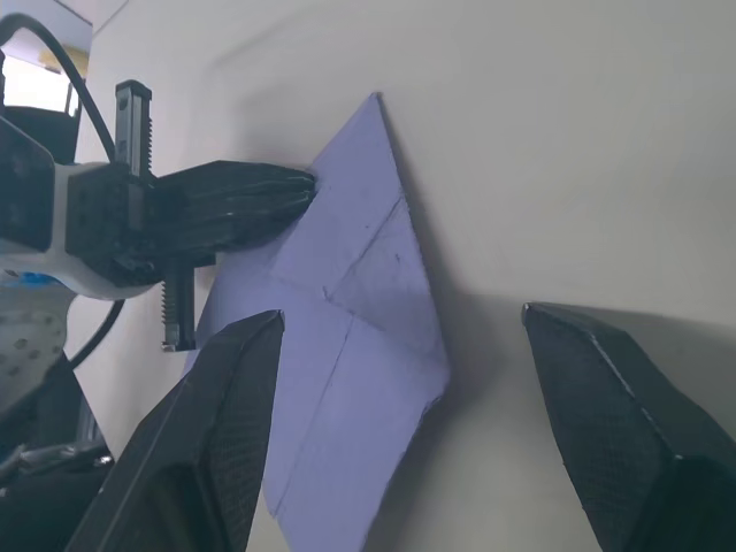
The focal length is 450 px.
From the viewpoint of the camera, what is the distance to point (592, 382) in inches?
2.86

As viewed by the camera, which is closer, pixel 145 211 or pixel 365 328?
pixel 365 328

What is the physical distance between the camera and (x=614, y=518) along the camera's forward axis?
0.068 metres

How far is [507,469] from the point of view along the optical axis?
98 mm

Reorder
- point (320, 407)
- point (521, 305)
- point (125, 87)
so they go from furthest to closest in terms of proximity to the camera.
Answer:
point (125, 87) > point (320, 407) > point (521, 305)

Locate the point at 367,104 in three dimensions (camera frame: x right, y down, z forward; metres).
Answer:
(0.000, -0.057, 0.151)

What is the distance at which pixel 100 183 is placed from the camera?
175 mm

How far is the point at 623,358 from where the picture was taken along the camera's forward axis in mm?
69

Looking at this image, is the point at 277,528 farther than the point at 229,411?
Yes

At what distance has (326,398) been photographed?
14.1 centimetres

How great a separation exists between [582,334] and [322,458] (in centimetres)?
9.2

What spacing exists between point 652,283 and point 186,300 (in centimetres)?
17.7

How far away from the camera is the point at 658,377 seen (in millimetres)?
66

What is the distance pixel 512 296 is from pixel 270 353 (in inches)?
2.20

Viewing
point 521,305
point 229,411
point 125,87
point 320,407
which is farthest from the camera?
point 125,87

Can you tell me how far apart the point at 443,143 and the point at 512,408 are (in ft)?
0.237

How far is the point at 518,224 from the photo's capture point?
107mm

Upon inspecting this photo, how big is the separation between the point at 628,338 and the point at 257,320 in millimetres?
67

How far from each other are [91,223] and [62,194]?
14 mm

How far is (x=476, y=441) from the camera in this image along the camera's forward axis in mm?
104

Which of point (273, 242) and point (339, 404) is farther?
point (273, 242)

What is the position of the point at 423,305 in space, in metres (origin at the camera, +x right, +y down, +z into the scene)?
(0.014, 0.008, 0.117)

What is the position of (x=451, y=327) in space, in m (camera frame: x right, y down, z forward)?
(0.021, 0.014, 0.113)
